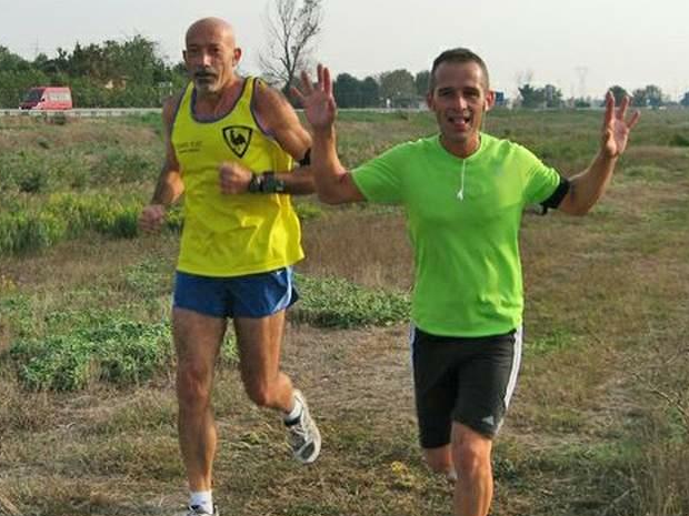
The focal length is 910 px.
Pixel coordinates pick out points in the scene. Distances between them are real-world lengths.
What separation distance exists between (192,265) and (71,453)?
1470mm

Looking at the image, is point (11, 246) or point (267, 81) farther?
point (11, 246)

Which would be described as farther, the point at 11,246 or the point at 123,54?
the point at 123,54

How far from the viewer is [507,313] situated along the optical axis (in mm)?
3468

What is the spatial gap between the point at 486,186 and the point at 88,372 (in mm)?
3485

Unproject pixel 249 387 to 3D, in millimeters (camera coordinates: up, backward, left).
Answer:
(-602, -4214, 440)

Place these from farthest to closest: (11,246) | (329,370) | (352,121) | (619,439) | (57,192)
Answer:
(352,121) > (57,192) > (11,246) > (329,370) > (619,439)

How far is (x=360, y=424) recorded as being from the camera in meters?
5.28

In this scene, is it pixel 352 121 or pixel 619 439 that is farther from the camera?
pixel 352 121

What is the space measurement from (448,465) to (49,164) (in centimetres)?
2147

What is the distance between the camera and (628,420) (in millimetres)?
5394

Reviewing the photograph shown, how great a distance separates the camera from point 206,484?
4001 mm

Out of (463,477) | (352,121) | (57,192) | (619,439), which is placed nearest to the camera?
(463,477)

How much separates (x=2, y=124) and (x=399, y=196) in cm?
3906

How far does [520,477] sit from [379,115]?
240ft

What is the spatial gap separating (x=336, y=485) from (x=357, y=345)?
2673 mm

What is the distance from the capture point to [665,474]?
398 cm

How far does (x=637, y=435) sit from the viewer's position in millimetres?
4976

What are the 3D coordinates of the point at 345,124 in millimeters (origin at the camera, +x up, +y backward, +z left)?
(8986, -61373, -37)

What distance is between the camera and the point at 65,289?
9.37 m

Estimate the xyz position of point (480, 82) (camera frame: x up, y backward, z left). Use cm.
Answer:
(66, -342, -51)

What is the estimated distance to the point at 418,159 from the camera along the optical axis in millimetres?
3511

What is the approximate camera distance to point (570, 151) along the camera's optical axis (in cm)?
3463
